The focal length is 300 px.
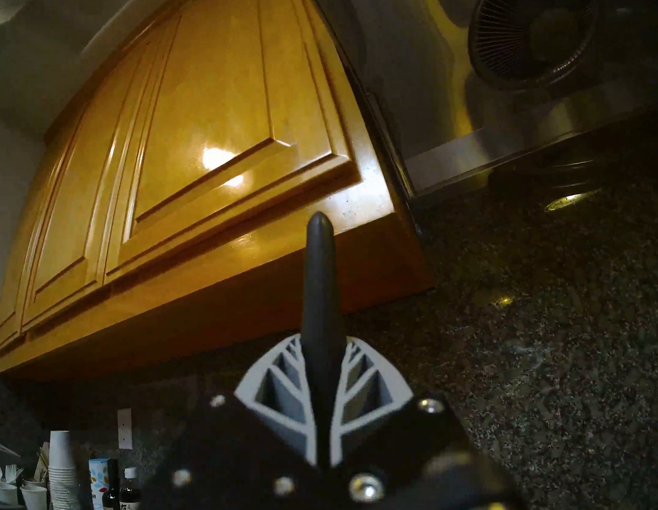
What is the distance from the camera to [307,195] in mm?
311

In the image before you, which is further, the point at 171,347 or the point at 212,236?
the point at 171,347

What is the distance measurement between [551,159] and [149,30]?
3.926 ft

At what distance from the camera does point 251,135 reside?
0.35 metres

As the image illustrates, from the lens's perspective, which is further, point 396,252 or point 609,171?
point 609,171

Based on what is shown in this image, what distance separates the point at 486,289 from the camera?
0.46 metres

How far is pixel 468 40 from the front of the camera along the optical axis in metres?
0.33

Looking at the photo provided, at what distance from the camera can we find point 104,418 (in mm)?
748

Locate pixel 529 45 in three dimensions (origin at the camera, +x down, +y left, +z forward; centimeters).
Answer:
(-26.9, -25.8, 32.4)

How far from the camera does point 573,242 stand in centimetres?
41.7

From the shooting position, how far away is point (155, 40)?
75.3 centimetres

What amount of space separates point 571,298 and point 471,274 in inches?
5.95

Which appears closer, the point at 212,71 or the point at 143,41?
the point at 212,71

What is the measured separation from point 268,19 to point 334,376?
0.57m

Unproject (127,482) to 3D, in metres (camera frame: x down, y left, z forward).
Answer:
(0.531, 0.469, 0.558)

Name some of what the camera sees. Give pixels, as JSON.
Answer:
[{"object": "handle", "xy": [320, 299]}]

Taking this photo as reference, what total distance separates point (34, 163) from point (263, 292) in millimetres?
1444

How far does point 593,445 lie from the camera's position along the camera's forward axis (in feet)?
1.04
